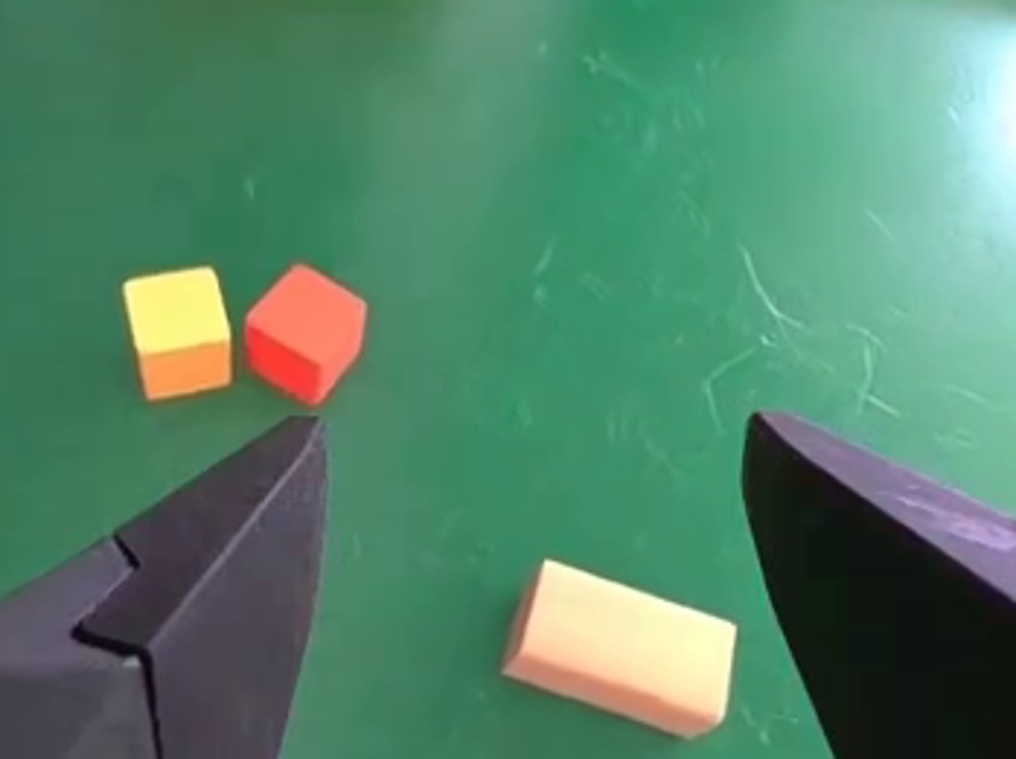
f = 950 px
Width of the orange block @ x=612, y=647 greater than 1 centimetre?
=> yep
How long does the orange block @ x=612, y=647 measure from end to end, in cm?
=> 6.3 centimetres
